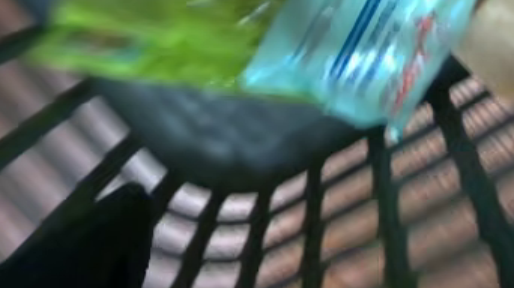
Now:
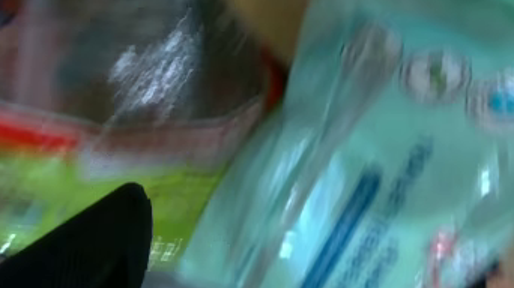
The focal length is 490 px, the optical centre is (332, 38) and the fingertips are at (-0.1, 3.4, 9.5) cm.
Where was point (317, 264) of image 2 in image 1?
[350, 37]
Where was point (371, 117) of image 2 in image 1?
out of view
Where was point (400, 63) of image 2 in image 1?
out of view
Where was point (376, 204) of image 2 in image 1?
out of view
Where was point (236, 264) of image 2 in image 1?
[297, 43]
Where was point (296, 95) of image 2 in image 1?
out of view
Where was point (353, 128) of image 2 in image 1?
out of view
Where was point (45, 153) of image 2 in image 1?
out of view
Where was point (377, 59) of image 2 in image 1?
out of view
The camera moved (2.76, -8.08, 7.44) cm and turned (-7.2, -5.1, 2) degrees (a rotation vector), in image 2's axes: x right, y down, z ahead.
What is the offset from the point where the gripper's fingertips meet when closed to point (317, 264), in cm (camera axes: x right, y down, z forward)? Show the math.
Match in image 1: (350, 37)
Lens distortion: small
With the camera's turn undone = (350, 37) rotated by (7.2, 5.1, -2) degrees = (393, -27)
Disparity in y = -27 - 264 = -291 px
Pixels from centre = -27 - 38 = -65 px
Depth = (focal length * move down - pixels from centre * move ahead) / disparity = (490 * (-8.08) - (-65) * 7.44) / (-291) = (-3959.2 - (-483.6)) / (-291) = -3475.6 / (-291) = 11.9 cm
Right of the camera = (x - centre x) * depth / focal length = (317 - 332) * 11.9 / 490 = -0.4 cm
Down from the camera = (y - centre y) * depth / focal length = (264 - 38) * 11.9 / 490 = 5.5 cm
Offset = (right, down, depth) - fingertips = (-0.4, 5.5, 11.9) - (-0.1, 3.4, 9.5) = (-0.3, 2.1, 2.4) cm
Between the fingers? no
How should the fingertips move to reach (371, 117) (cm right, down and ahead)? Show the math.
Match in image 1: out of view, so can't triangulate
Estimated depth ~ 10.3 cm
Right of the camera = (x - centre x) * depth / focal length = (371 - 332) * 10.3 / 490 = 0.8 cm
Down from the camera = (y - centre y) * depth / focal length = (117 - 38) * 10.3 / 490 = 1.7 cm
Offset = (right, down, depth) - fingertips = (0.8, 1.7, 10.3) - (-0.1, 3.4, 9.5) = (0.9, -1.7, 0.8) cm
Between the fingers? maybe
